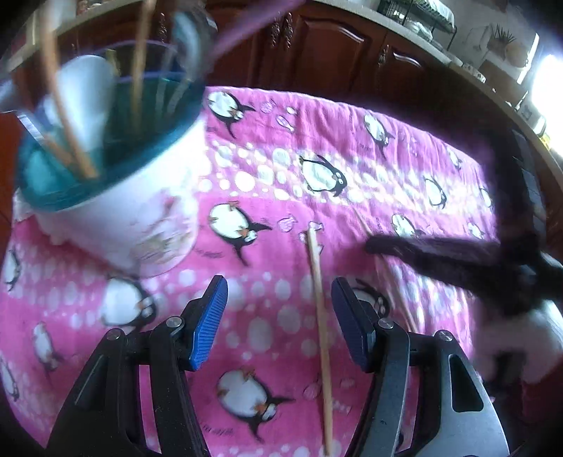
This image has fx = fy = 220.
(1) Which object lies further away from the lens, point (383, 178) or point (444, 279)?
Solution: Point (383, 178)
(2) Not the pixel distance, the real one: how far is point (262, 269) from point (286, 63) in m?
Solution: 0.812 meters
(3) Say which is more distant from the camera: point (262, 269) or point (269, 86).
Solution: Point (269, 86)
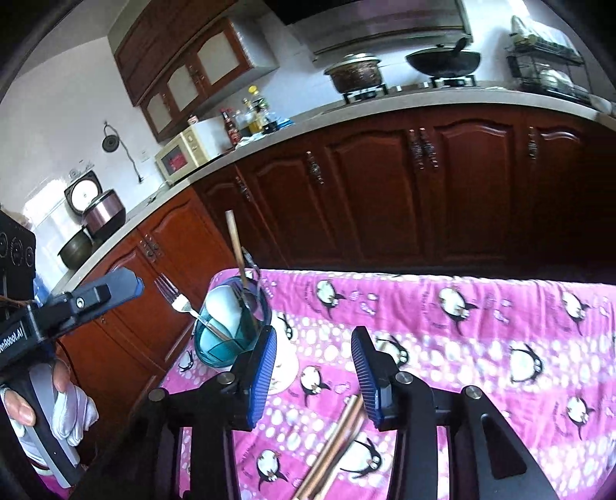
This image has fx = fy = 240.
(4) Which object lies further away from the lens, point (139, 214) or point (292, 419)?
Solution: Point (139, 214)
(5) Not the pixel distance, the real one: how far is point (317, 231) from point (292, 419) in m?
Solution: 0.927 meters
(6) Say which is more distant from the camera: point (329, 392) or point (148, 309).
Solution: Point (148, 309)
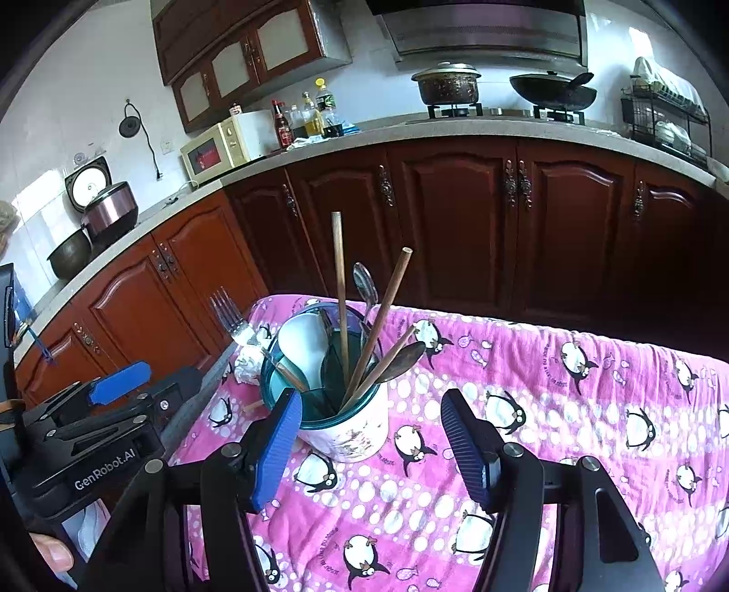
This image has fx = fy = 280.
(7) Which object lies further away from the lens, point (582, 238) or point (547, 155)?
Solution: Point (582, 238)
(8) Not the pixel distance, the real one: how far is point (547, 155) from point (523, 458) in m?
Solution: 0.850 meters
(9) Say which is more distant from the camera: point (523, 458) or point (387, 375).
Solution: Point (387, 375)
